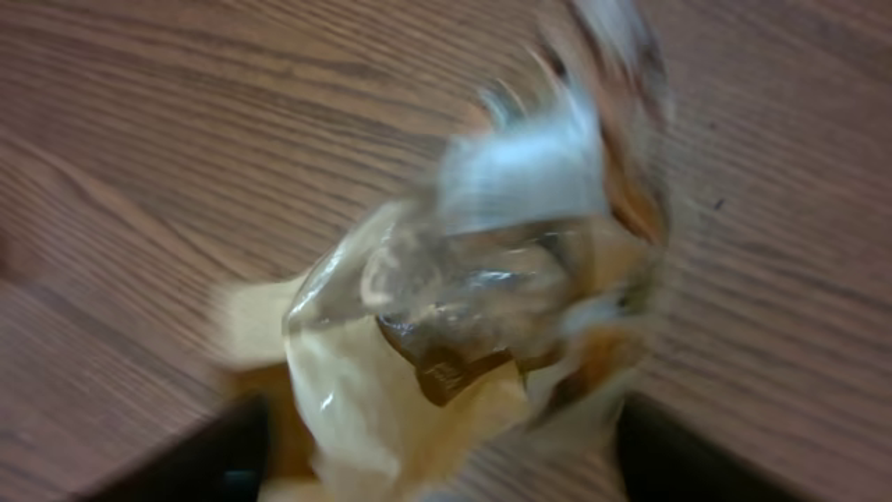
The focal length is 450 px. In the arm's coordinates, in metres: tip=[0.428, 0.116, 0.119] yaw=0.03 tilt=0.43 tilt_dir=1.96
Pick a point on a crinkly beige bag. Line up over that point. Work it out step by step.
Crinkly beige bag: at (468, 311)
Going straight down, the gripper lands at: (480, 321)
Gap right in the image ~ -0.006 m
Gap up in the image ~ 0.004 m
Image right, in the arm's axes = (cos(yaw), sin(yaw)) = (cos(0.03), sin(0.03)) = (1.000, 0.030)
Image up, in the arm's axes = (-sin(yaw), cos(yaw)) = (-0.030, 1.000)
Move = gap right * image right + gap up * image up = -0.006 * (1.000, 0.030) + 0.004 * (-0.030, 1.000) = (-0.006, 0.004) m
Target = tip + move = (0.428, 0.116) + (-0.006, 0.004) = (0.422, 0.120) m
Distance to move = sqrt((-0.006)**2 + 0.004**2) = 0.007 m
Lined up before the move (within 0.02 m)? 0.007 < 0.02, so yes
